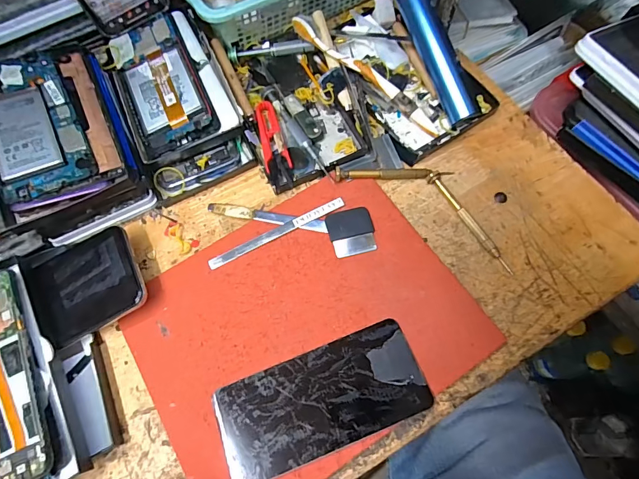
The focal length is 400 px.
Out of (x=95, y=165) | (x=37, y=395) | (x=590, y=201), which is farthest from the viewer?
(x=590, y=201)

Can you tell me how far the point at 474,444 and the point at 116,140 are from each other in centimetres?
47.5

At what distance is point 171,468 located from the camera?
0.962 ft

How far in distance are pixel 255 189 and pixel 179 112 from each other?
10.0cm

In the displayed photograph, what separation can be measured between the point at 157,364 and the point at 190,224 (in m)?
0.124

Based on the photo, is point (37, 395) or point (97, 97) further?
point (97, 97)

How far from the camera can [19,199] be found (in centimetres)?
29.5

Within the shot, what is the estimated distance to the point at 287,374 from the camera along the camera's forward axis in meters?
0.309

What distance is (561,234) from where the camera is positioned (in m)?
0.348

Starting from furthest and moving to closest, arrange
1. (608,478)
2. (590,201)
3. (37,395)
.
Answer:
(608,478)
(590,201)
(37,395)

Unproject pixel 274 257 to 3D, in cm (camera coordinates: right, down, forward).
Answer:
(-3.9, 1.5, 34.5)

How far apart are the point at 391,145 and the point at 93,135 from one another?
10.43 inches

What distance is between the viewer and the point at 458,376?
0.309 m

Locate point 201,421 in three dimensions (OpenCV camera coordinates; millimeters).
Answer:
(-89, 137, 299)

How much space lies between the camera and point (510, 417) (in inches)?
17.79

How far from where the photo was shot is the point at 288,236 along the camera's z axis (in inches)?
13.82

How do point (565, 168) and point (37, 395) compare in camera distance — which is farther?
point (565, 168)

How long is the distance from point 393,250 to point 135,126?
26.4cm

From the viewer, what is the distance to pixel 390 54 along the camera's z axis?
409mm

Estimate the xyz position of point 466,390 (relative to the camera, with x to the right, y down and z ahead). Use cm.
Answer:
(11.1, 11.5, 30.7)

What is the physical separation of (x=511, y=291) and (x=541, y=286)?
0.084 feet

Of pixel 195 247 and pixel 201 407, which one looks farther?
pixel 195 247

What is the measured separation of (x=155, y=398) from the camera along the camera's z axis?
307 millimetres
